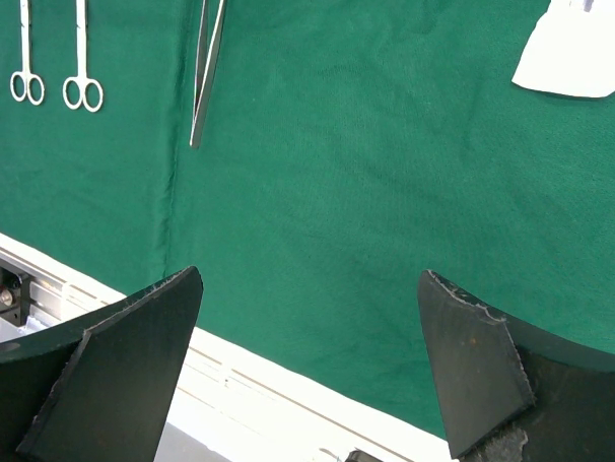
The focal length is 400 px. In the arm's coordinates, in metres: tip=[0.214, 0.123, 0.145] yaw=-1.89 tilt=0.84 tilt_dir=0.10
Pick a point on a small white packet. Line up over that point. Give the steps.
Small white packet: at (583, 47)
Going straight down, the gripper lands at: (396, 234)
Offset right in the image ≈ 0.098 m
Offset up in the image ≈ 0.106 m
Image right, in the arm's axes = (cos(yaw), sin(yaw)) = (cos(-1.89), sin(-1.89)) = (-0.314, -0.949)
Image up, in the arm's axes = (-sin(yaw), cos(yaw)) = (0.949, -0.314)
Move = offset right * image right + offset up * image up = 0.098 * (-0.314, -0.949) + 0.106 * (0.949, -0.314) = (0.070, -0.126) m
Target = tip + move = (0.214, 0.123) + (0.070, -0.126) = (0.284, -0.003) m
Distance to move = sqrt(0.070^2 + (-0.126)^2) = 0.144 m
Already lined up (within 0.02 m)? 0.144 >= 0.02, so no
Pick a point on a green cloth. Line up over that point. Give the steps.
Green cloth: at (372, 153)
Going straight down, the gripper lands at: (396, 234)
Offset right in the image ≈ -0.018 m
Offset up in the image ≈ 0.053 m
Image right, in the arm's axes = (cos(yaw), sin(yaw)) = (cos(-1.89), sin(-1.89)) = (-0.314, -0.949)
Image up, in the arm's axes = (-sin(yaw), cos(yaw)) = (0.949, -0.314)
Move = offset right * image right + offset up * image up = -0.018 * (-0.314, -0.949) + 0.053 * (0.949, -0.314) = (0.056, 0.000) m
Target = tip + move = (0.214, 0.123) + (0.056, 0.000) = (0.270, 0.123) m
Distance to move = sqrt(0.056^2 + 0.000^2) = 0.056 m
Already lined up (within 0.02 m)? 0.056 >= 0.02, so no
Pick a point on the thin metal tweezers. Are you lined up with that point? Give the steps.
Thin metal tweezers: at (206, 64)
Going straight down, the gripper lands at: (396, 234)
Offset right in the image ≈ -0.152 m
Offset up in the image ≈ 0.123 m
Image right, in the arm's axes = (cos(yaw), sin(yaw)) = (cos(-1.89), sin(-1.89)) = (-0.314, -0.949)
Image up, in the arm's axes = (-sin(yaw), cos(yaw)) = (0.949, -0.314)
Move = offset right * image right + offset up * image up = -0.152 * (-0.314, -0.949) + 0.123 * (0.949, -0.314) = (0.164, 0.106) m
Target = tip + move = (0.214, 0.123) + (0.164, 0.106) = (0.378, 0.229) m
Distance to move = sqrt(0.164^2 + 0.106^2) = 0.195 m
Lined up (within 0.02 m)? 0.195 >= 0.02, so no
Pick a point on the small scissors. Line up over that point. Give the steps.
Small scissors: at (25, 75)
Going straight down, the gripper lands at: (396, 234)
Offset right in the image ≈ -0.381 m
Offset up in the image ≈ 0.137 m
Image right, in the arm's axes = (cos(yaw), sin(yaw)) = (cos(-1.89), sin(-1.89)) = (-0.314, -0.949)
Image up, in the arm's axes = (-sin(yaw), cos(yaw)) = (0.949, -0.314)
Move = offset right * image right + offset up * image up = -0.381 * (-0.314, -0.949) + 0.137 * (0.949, -0.314) = (0.250, 0.319) m
Target = tip + move = (0.214, 0.123) + (0.250, 0.319) = (0.464, 0.442) m
Distance to move = sqrt(0.250^2 + 0.319^2) = 0.405 m
Already lined up (within 0.02 m)? 0.405 >= 0.02, so no
